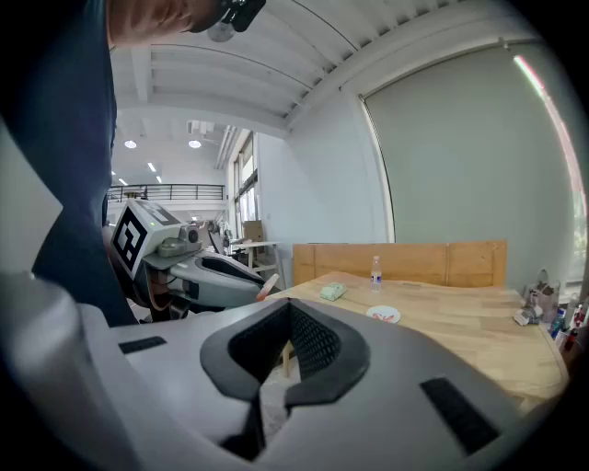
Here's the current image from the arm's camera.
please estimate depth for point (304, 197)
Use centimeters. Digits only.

180.2

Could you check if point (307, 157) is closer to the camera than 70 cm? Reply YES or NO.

NO

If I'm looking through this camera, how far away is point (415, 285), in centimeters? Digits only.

72.4

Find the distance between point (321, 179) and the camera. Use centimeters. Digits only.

153.6

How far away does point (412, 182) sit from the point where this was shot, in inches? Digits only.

36.1

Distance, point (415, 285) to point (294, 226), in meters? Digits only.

1.575

